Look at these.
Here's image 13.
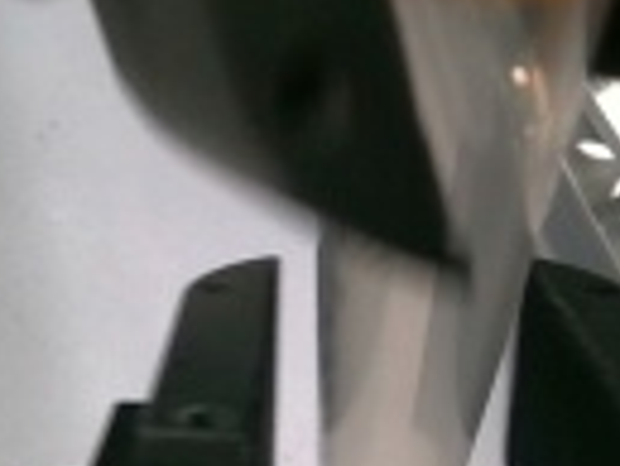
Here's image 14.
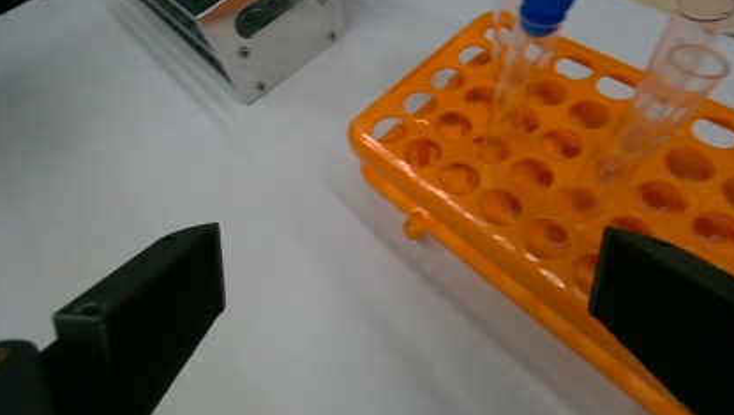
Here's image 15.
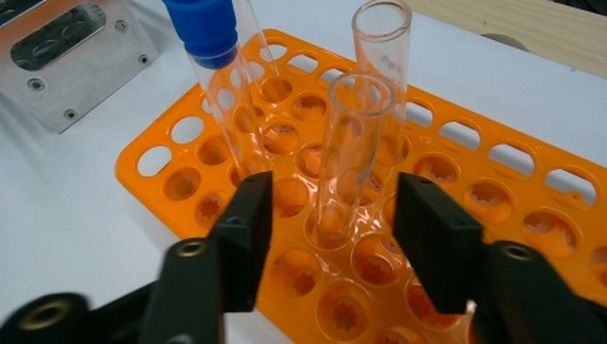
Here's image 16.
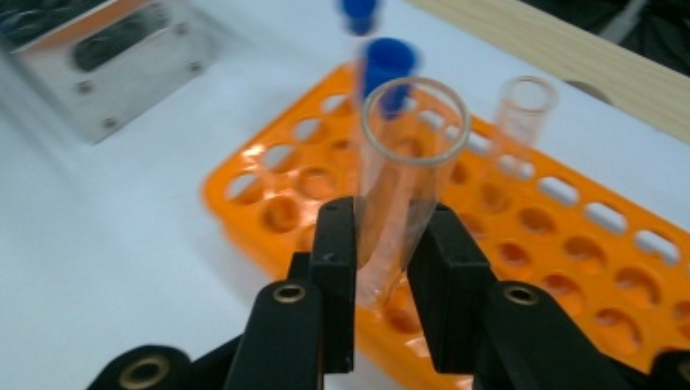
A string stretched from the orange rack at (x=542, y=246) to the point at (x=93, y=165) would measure 26.1 cm.
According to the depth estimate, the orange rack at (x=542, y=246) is 17.0 cm from the camera.
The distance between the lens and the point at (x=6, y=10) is 21.7 cm.
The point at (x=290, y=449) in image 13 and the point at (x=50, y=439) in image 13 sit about 5.2 cm from each other.
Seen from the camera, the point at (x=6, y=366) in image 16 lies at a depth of 19.2 cm.
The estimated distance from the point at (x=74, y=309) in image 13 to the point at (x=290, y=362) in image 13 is 5.2 cm.
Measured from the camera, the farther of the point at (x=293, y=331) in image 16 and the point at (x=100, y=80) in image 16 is the point at (x=100, y=80) in image 16.
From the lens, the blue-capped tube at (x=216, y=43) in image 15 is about 7.8 cm away.
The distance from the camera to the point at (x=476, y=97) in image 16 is 28.0 cm.
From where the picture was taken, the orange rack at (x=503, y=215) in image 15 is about 12.0 cm away.
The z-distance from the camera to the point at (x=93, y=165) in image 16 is 25.4 cm.
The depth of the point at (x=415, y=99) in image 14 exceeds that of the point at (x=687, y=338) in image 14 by 16.0 cm.
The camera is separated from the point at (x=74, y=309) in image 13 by 24.2 cm.
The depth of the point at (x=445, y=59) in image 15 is 22.3 cm.
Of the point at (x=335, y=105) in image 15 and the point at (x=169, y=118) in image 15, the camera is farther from the point at (x=169, y=118) in image 15.
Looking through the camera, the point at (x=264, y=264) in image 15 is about 8.0 cm away.
